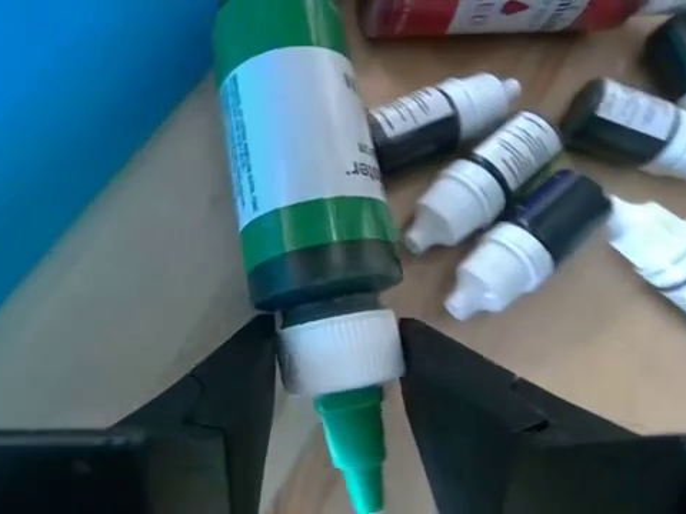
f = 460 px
line length point 290,83 to the green food coloring bottle at 303,170 (millimetres)	19
point 57,301 camera distance (millimetres)	112
the green food coloring bottle at 303,170 distance from lens (millimetres)	92
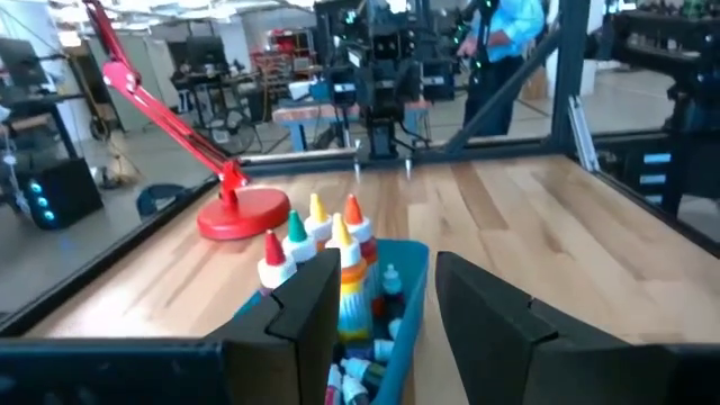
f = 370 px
line length point 478,122 to point 439,149 (millimetres)	91
point 290,198 camera distance (millimetres)	652
point 685,228 distance from lens (millimetres)	396
